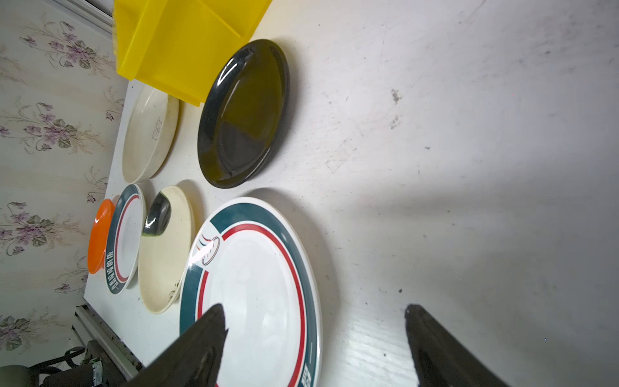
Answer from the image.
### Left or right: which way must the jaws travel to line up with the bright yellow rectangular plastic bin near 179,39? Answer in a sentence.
Relative to the end effector, the bright yellow rectangular plastic bin near 179,39 falls on the left.

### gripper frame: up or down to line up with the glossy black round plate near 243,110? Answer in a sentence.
To aim directly at the glossy black round plate near 243,110, the end effector must shift, in its own frame, up.

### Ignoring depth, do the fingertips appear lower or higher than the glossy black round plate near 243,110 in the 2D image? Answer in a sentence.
In the 2D image, the fingertips appear lower than the glossy black round plate near 243,110.

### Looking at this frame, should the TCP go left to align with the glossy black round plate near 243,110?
yep

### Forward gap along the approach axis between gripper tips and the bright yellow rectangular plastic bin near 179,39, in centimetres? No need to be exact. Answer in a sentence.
Along the tool axis, the bright yellow rectangular plastic bin near 179,39 sits beyond the tool tip by 21 cm.

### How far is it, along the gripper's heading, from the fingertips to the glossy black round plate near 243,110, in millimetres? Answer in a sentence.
Ignoring sideways offset, the glossy black round plate near 243,110 is ahead of the fingertips along the tool axis by 197 mm.

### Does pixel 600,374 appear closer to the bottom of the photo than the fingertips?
Yep.

